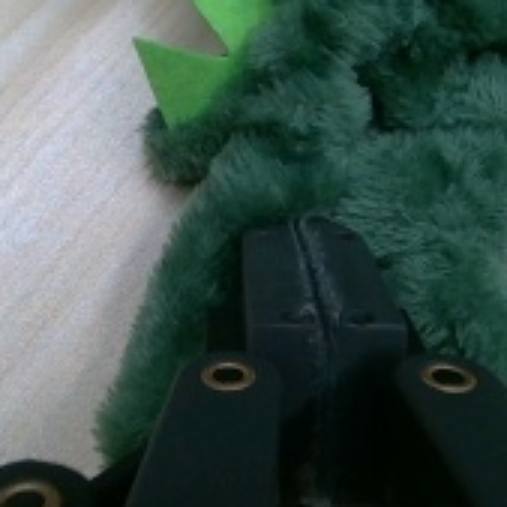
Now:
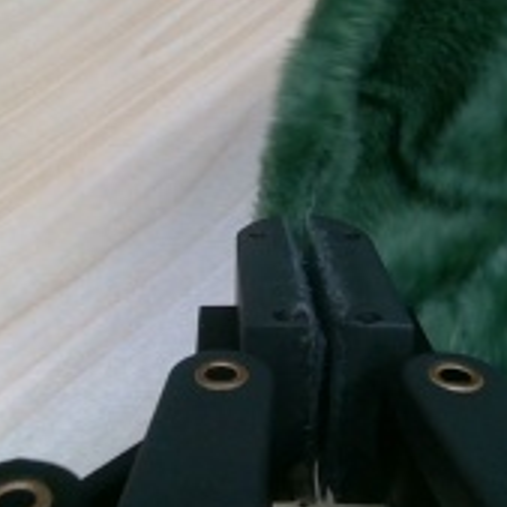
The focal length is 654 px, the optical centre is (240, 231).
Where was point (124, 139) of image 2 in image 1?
out of view
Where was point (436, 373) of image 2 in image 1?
on the gripper
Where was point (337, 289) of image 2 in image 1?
on the gripper
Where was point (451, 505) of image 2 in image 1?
on the gripper
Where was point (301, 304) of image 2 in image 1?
on the gripper
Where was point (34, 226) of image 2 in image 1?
out of view
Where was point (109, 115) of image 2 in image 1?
out of view
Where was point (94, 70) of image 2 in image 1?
out of view
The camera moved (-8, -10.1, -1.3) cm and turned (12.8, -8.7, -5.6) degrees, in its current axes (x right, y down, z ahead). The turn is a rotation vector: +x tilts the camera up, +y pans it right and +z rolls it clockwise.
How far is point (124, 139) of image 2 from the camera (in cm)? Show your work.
Match in image 1: out of view, so can't triangulate
Depth ≈ 22.2 cm
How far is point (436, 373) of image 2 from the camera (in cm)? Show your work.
Match in image 1: it moves with the camera, so can't triangulate
Depth ≈ 7.4 cm
